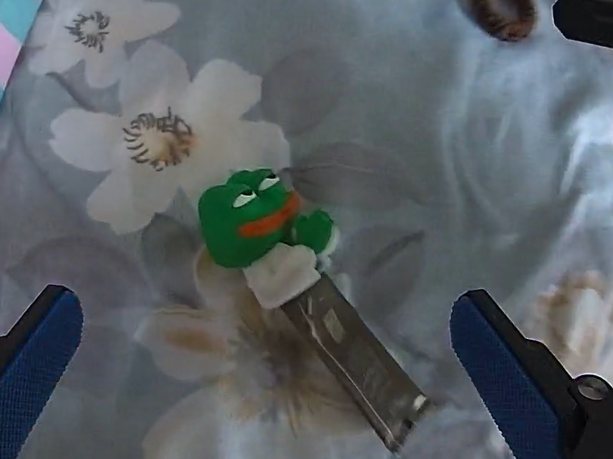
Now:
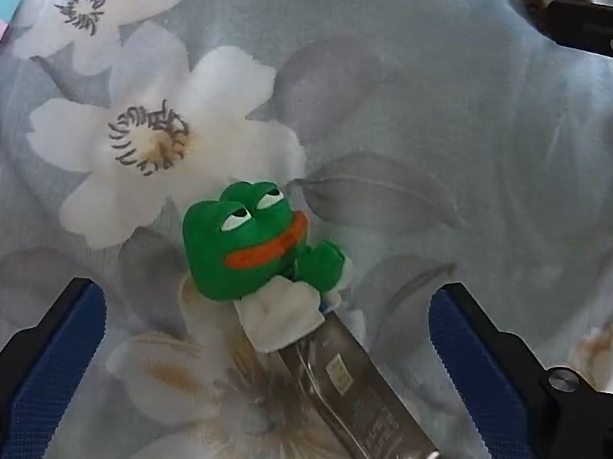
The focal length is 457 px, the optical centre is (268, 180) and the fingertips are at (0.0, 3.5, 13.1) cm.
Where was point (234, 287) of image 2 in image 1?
[245, 253]
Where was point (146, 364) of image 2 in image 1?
[168, 332]
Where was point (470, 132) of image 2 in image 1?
[430, 122]
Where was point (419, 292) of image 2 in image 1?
[394, 259]
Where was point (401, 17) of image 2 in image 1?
[367, 27]
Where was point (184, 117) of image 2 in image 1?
[187, 121]
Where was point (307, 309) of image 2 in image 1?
[306, 267]
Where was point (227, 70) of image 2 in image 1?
[221, 79]
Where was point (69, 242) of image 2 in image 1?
[95, 230]
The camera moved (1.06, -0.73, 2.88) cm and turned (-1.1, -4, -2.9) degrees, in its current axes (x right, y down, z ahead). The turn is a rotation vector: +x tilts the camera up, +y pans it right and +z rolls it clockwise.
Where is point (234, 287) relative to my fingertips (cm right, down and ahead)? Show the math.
Match in image 1: (245, 253)
Lens distortion: small
Without the rotation = (245, 253) rotated by (1.1, 4, 2.9) degrees = (274, 243)
Parallax in y = 243 - 287 = -44 px
Pixels from centre = 243 - 180 = 63 px
Depth = (focal length · move down - pixels from centre · move ahead) / parallax = (457 · (-0.73) - 63 · 2.88) / (-44) = (-333.61 - 181.44) / (-44) = -515.05 / (-44) = 11.7 cm
Right of the camera = (x - centre x) · depth / focal length = (234 - 268) · 11.7 / 457 = -0.9 cm
Down from the camera = (y - centre y) · depth / focal length = (287 - 180) · 11.7 / 457 = 2.7 cm
From the fingertips = (right, down, depth) - fingertips = (-0.9, 2.7, 11.7) - (0.0, 3.5, 13.1) = (-0.9, -0.8, -1.4) cm
If I closed now, would that point be between the fingertips? yes
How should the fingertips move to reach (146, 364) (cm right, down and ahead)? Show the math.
Match in image 1: (168, 332)
Lens distortion: too large to triangulate
Depth by eye ≈ 13.1 cm
Right of the camera ≈ -3.8 cm
Down from the camera ≈ 5.8 cm
From the fingertips = (right, down, depth) - fingertips = (-3.8, 5.8, 13.1) - (0.0, 3.5, 13.1) = (-3.8, 2.3, 0.0) cm
If I closed now, would that point be between the fingertips? no
